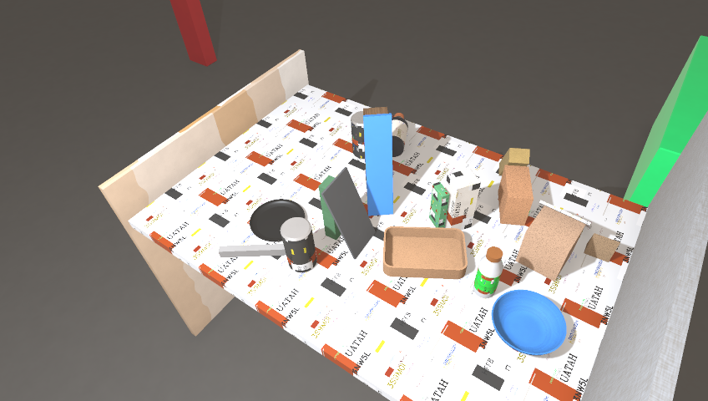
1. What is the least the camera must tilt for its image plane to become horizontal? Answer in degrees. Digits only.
44
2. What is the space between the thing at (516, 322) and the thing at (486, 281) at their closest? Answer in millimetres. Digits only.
21
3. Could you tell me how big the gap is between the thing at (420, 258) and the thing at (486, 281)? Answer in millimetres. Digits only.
27
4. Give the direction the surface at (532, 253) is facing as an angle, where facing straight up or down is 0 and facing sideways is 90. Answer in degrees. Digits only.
90
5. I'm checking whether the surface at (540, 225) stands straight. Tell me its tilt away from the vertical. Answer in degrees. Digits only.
90
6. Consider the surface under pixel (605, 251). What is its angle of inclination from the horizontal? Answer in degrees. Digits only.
90
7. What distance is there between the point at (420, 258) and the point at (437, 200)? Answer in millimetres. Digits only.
139
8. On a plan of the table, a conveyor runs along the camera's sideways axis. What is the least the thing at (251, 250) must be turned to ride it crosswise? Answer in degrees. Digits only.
88
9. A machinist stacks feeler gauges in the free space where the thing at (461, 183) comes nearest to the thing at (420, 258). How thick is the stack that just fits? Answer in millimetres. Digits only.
12
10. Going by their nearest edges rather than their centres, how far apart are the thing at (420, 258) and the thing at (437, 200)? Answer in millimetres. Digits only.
20
